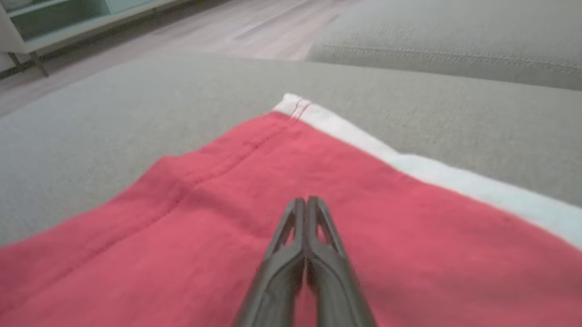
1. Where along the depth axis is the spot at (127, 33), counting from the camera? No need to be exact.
2211 mm
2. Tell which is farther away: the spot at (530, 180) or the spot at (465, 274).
the spot at (530, 180)
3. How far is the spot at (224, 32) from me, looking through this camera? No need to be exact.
1981 mm
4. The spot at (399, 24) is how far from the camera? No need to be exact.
497 mm
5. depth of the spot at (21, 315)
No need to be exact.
80 mm
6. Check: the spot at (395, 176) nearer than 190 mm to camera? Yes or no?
yes
